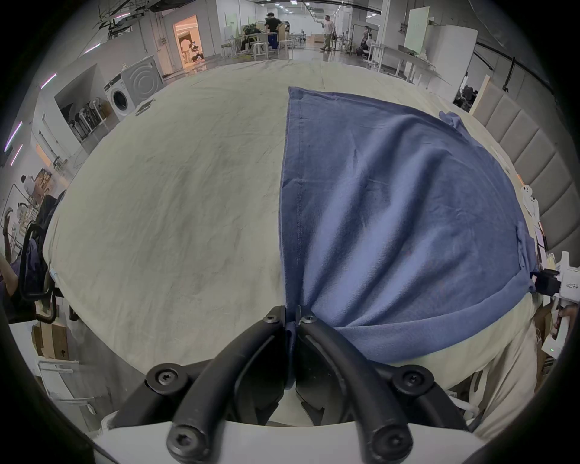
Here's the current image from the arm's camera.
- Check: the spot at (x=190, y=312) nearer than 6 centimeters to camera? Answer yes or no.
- no
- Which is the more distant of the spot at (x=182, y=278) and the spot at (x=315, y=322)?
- the spot at (x=182, y=278)
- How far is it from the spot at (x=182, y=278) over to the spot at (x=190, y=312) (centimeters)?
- 3.2 centimeters
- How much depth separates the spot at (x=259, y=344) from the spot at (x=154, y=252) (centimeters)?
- 7.5 centimeters
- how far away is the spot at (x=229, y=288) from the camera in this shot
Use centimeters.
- 12.9 centimeters
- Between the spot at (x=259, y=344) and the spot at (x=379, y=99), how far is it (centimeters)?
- 48.7 centimeters
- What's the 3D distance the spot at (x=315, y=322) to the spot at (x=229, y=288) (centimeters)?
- 7.7 centimeters
